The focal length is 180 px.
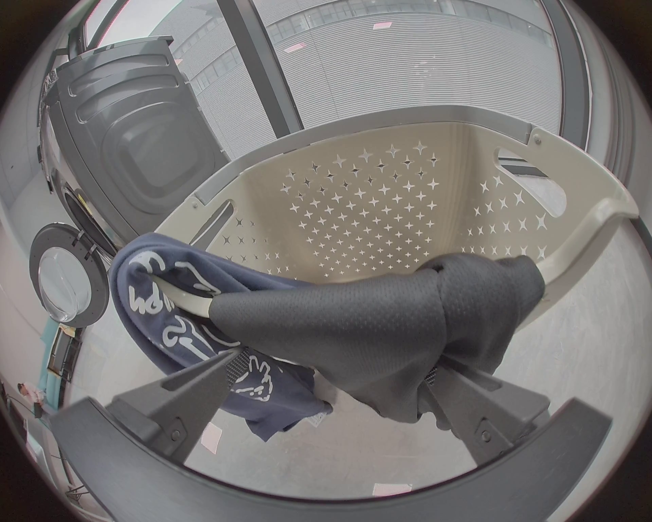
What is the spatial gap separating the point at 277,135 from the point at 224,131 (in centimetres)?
37.2

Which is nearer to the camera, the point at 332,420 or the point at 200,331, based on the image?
the point at 200,331

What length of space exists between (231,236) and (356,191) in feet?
0.680

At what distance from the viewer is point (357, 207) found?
0.297 metres

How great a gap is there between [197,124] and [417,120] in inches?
21.37

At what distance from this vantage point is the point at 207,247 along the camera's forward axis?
0.199 meters

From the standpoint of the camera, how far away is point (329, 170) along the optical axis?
25.4 cm

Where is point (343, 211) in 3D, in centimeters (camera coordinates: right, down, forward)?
(3.1, -8.7, 30.7)

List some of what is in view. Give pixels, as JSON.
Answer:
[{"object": "black garment", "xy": [381, 327]}]

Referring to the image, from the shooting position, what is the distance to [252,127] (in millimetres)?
689

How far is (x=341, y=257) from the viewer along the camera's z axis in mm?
397

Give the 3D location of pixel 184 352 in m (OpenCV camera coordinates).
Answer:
(-0.077, 0.050, 0.073)

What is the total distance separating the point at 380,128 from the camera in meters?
0.199

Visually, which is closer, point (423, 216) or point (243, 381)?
point (243, 381)

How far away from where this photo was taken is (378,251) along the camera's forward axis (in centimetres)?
37.1

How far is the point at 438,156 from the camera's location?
204 millimetres

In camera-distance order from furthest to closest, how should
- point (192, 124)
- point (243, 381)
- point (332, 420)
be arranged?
1. point (192, 124)
2. point (332, 420)
3. point (243, 381)

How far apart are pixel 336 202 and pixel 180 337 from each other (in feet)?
0.917
